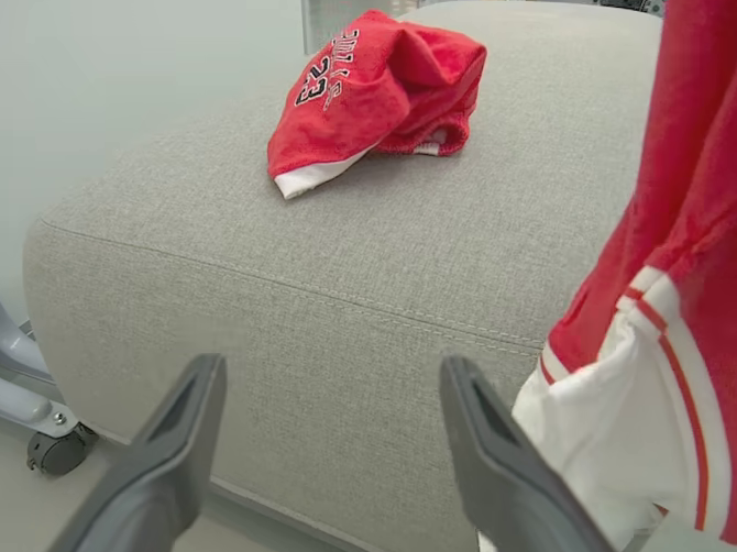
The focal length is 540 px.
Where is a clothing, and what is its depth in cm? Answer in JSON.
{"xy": [383, 96], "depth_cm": 34.6}
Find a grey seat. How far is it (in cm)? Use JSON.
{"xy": [417, 264], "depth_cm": 33.8}
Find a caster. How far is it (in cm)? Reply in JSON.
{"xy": [55, 451], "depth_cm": 62.3}
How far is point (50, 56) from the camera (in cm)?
69.3
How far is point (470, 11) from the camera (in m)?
0.880
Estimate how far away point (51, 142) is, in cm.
72.8
